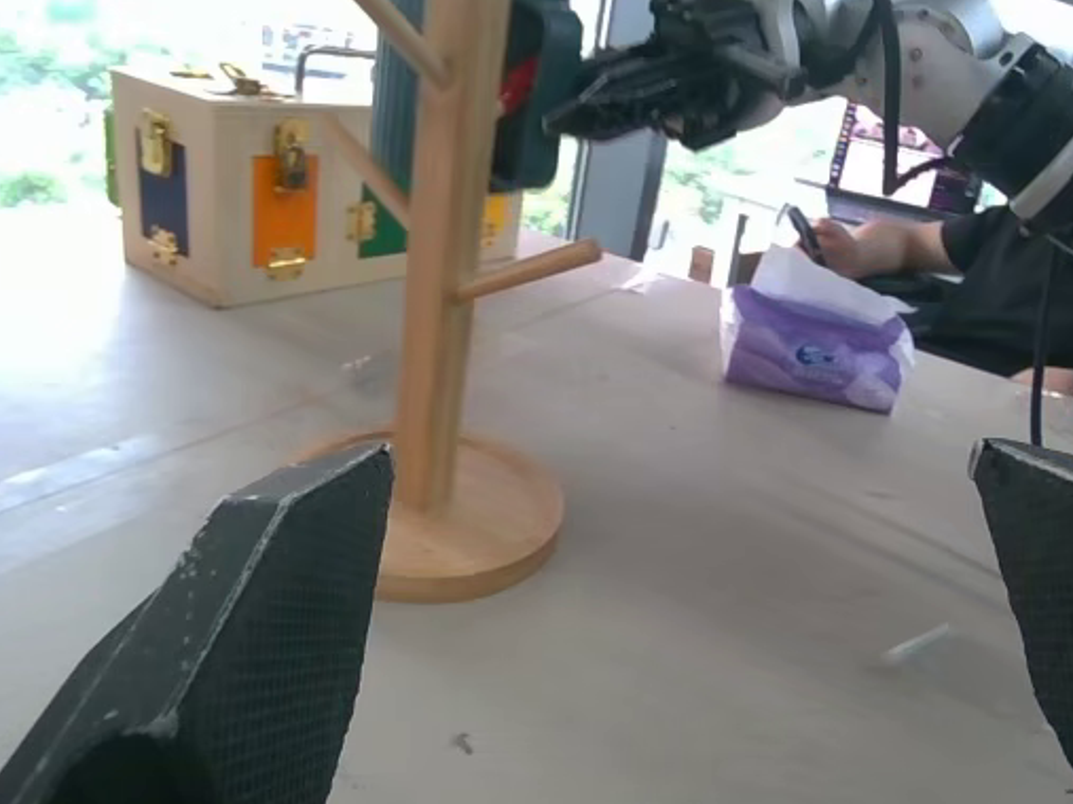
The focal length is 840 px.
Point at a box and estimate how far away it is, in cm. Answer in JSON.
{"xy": [244, 210], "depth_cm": 50.6}
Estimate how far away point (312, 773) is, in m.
0.07
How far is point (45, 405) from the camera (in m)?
0.38
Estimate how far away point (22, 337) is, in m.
0.44
